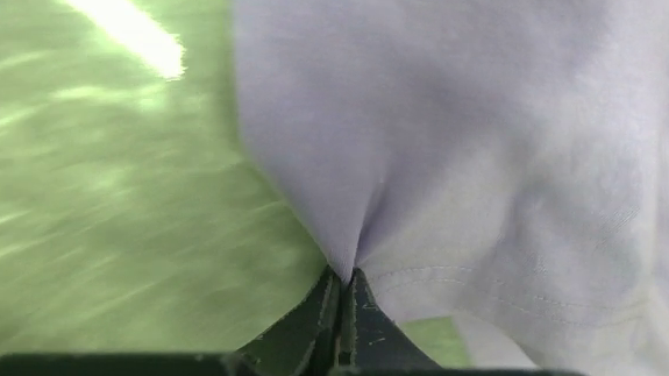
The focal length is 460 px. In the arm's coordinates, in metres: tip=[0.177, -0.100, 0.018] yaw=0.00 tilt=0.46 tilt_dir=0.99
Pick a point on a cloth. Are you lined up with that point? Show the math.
Cloth: pixel (495, 126)
Where the gripper would land: (340, 260)
Error right in the image ≈ 0.052 m
Error up in the image ≈ 0.045 m
Image right, in the arm's axes = (cos(yaw), sin(yaw)) = (cos(0.00), sin(0.00)) = (1.000, 0.000)
Image up, in the arm's axes = (-sin(yaw), cos(yaw)) = (0.000, 1.000)
Move = error right × image right + error up × image up = 0.052 × (1.000, 0.000) + 0.045 × (0.000, 1.000) = (0.052, 0.045) m
Target = tip + move = (0.177, -0.100) + (0.052, 0.045) = (0.229, -0.055) m
Distance to move = √(0.052² + 0.045²) = 0.069 m
Lined up (within 0.02 m)? 0.069 ≥ 0.02, so no
